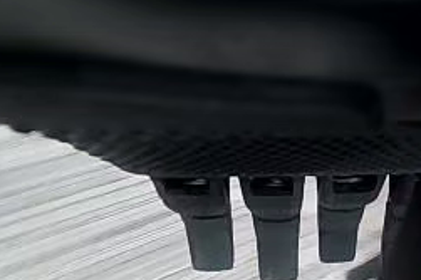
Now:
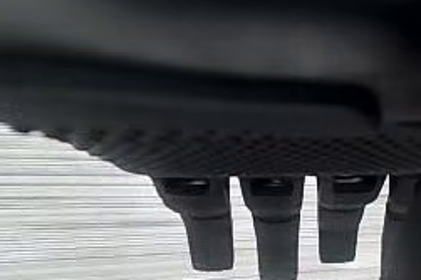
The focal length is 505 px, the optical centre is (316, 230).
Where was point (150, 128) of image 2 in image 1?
on the gripper
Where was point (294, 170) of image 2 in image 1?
on the gripper
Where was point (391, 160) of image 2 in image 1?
on the gripper
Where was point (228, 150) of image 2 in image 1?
on the gripper
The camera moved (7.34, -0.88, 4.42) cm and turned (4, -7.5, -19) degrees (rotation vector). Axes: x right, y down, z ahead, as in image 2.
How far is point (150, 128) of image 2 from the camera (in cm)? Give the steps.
Match in image 1: it moves with the camera, so can't triangulate
Depth ≈ 7.2 cm
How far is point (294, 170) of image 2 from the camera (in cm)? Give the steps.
Match in image 1: it moves with the camera, so can't triangulate
Depth ≈ 9.6 cm
